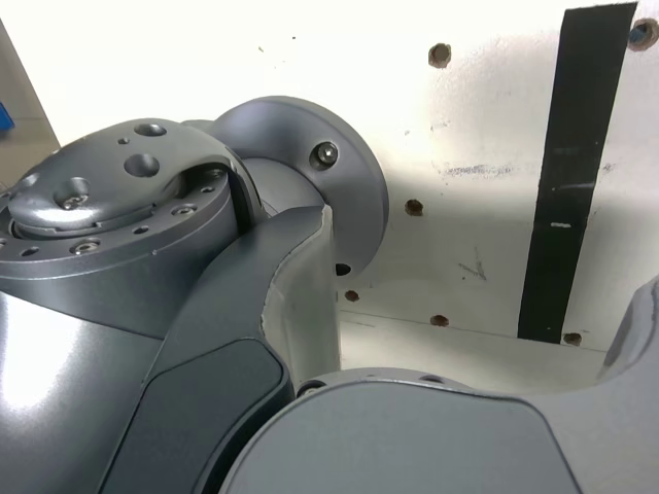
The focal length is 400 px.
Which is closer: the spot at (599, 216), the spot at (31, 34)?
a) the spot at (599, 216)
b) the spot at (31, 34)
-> a
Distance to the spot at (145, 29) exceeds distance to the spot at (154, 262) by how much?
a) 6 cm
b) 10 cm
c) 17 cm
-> b
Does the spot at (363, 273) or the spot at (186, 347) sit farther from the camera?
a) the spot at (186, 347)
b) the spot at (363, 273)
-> b
